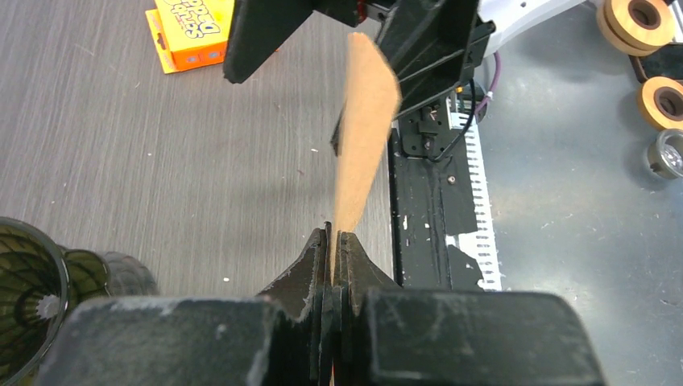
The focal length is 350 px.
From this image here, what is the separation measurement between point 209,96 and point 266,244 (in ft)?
0.671

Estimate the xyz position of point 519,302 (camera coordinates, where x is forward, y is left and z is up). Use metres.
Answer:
(0.034, -0.017, -0.011)

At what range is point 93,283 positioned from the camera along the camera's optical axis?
0.263 metres

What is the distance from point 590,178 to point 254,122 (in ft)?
1.584

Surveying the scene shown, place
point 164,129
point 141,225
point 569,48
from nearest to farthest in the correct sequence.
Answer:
point 141,225
point 164,129
point 569,48

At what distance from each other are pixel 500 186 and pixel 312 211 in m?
0.261

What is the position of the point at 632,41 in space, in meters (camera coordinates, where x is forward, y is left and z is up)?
(0.558, -0.471, 0.247)

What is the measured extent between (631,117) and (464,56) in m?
0.557

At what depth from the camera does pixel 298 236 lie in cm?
40.9

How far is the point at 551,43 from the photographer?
1.881 feet

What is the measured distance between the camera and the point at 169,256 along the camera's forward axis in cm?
37.7

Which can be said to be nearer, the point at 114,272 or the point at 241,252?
the point at 114,272

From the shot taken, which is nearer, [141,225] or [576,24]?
[141,225]

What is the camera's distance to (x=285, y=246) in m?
0.403

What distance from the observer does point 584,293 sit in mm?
447

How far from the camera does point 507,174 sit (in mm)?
482

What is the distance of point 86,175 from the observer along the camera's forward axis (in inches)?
15.22

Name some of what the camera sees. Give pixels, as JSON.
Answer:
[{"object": "filter", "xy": [366, 121]}]
